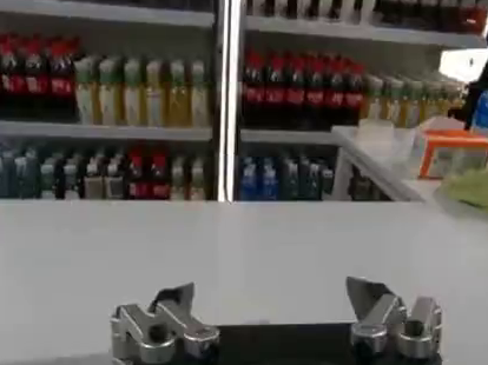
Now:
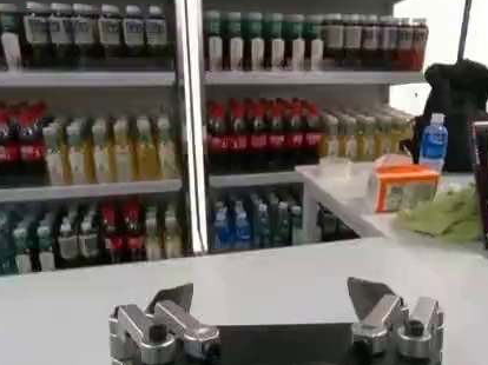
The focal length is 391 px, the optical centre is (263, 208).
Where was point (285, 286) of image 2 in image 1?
[315, 241]
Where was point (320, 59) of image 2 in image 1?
[370, 12]
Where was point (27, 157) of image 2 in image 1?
[58, 91]
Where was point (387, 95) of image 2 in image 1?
[438, 61]
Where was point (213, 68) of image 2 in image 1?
[256, 13]
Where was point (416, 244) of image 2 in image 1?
[462, 214]
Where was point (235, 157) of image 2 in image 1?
[269, 111]
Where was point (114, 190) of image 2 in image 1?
[143, 134]
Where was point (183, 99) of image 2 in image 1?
[220, 44]
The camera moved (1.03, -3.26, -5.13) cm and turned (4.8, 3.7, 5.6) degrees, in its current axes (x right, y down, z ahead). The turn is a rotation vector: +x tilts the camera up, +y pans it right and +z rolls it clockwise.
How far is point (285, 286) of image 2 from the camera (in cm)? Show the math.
Same point in image 1: (315, 241)
Lens distortion: small
Without the rotation = (315, 241) rotated by (-4.8, -3.7, -5.6) degrees = (294, 270)
Shift in y = 270 - 286 = -16 px
Pixels from centre = 270 - 208 = 62 px
Depth = (focal length * move down - pixels from centre * move ahead) / shift = (391 * (-3.26) - 62 * (-5.13)) / (-16) = (-1274.66 - (-318.06)) / (-16) = -956.6 / (-16) = 59.8 cm
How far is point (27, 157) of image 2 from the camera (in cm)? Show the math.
Same point in image 1: (58, 91)
Lens distortion: small
Without the rotation = (58, 91) rotated by (-4.8, -3.7, -5.6) degrees = (20, 144)
Shift in y = 144 - 157 = -13 px
Pixels from centre = 144 - 208 = -64 px
Depth = (focal length * move down - pixels from centre * move ahead) / shift = (391 * (-3.26) - (-64) * (-5.13)) / (-13) = (-1274.66 - 328.32) / (-13) = -1602.98 / (-13) = 123.3 cm
